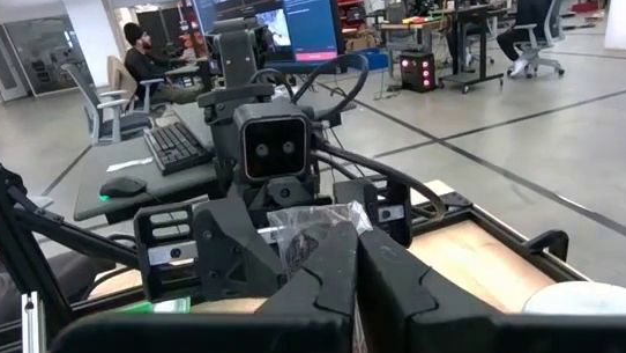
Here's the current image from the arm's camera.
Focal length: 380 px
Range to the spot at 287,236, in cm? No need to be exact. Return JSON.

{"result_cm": 14}

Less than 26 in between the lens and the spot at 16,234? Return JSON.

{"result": true}

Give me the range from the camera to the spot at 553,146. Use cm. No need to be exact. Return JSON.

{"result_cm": 307}

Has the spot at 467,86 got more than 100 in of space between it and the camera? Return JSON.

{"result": true}

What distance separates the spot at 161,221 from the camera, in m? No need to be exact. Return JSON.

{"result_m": 0.23}

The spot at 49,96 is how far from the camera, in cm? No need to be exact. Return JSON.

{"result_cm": 573}

